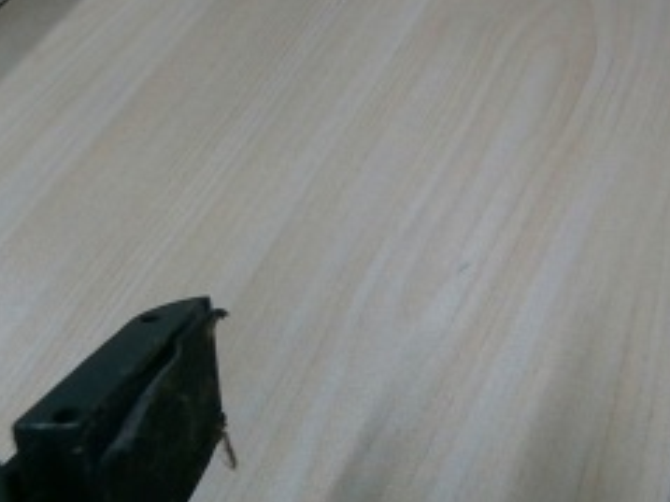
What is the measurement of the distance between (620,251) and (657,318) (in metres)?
0.019

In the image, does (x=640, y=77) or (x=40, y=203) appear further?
(x=40, y=203)

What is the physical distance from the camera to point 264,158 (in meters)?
0.182

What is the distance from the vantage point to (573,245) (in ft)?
0.462

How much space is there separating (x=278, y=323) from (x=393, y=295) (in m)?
0.029

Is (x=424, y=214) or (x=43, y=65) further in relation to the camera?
(x=43, y=65)

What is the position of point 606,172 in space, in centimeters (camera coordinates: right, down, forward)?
(6.9, -2.0, 15.0)

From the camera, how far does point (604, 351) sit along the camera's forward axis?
12.5 cm

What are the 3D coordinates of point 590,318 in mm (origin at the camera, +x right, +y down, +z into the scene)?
(57, 15, 130)

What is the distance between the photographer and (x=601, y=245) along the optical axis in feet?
0.456

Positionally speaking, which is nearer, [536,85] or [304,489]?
[304,489]

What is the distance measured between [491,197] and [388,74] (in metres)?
0.059

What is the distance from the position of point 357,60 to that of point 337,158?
1.60 inches

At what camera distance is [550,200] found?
149mm

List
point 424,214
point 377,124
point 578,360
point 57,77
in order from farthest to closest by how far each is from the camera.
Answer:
point 57,77
point 377,124
point 424,214
point 578,360

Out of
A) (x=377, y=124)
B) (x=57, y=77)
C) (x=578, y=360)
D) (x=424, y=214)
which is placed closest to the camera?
(x=578, y=360)

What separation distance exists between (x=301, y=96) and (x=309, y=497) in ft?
0.394

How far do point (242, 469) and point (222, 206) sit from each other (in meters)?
0.075

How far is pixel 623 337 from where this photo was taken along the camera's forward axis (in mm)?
125

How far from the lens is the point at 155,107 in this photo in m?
0.207

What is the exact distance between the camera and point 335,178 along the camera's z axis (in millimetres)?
171

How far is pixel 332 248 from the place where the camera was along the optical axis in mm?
158

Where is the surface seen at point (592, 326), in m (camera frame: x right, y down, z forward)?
(0.057, 0.017, 0.128)
